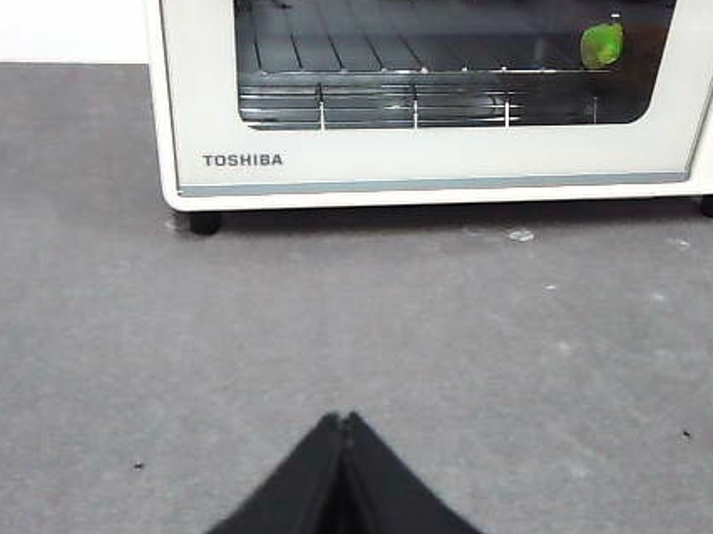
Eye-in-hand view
how far is point (66,107) from the green cap at (605,46) in real life
(Unit: cm) Digits only.
Answer: 42.0
is point (370,82) further away than 73 centimeters from cam
True or false?
Answer: false
Estimate how far point (370,82) lies from point (255,395) in the physical scene. (Unit: cm) Digits only.
Answer: 17.4
What distance is the green cap at (605,46) from the camera at in cm? Digits only.
Answer: 40.6
